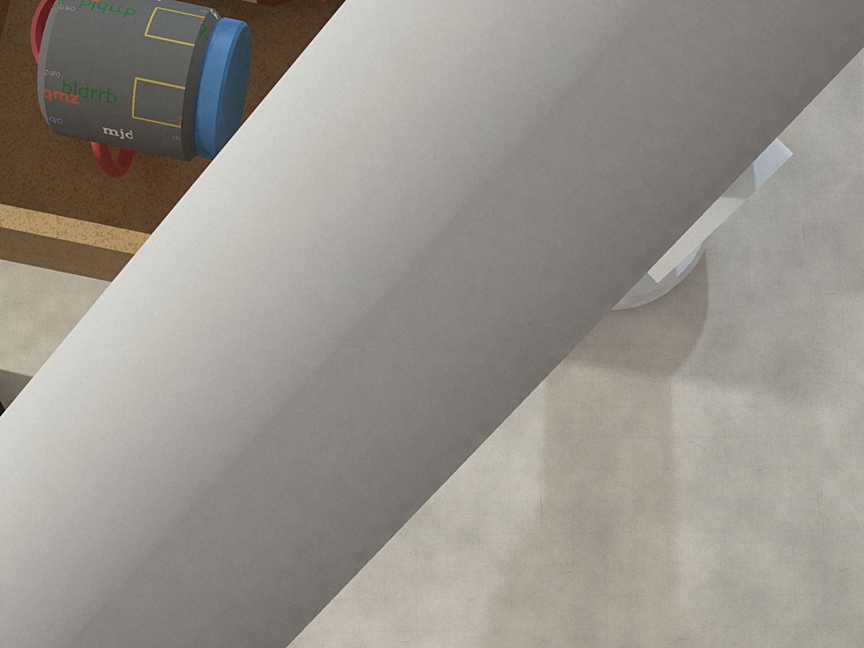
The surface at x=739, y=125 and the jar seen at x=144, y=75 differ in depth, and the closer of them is the surface at x=739, y=125.
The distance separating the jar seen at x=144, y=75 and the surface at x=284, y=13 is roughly 0.232m.
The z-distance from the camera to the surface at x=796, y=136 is 0.827m.
